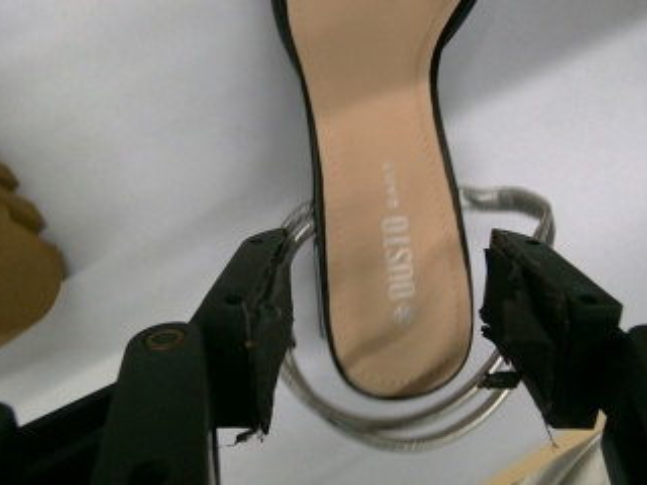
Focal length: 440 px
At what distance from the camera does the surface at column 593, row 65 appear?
About 19.8 centimeters from the camera.

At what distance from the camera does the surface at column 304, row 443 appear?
About 20.3 centimeters from the camera.

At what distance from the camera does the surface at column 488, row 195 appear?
About 19.9 centimeters from the camera.

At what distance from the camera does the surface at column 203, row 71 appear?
About 18.7 centimeters from the camera.

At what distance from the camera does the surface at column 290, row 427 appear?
About 20.2 centimeters from the camera.

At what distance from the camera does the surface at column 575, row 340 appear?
About 7.3 centimeters from the camera.

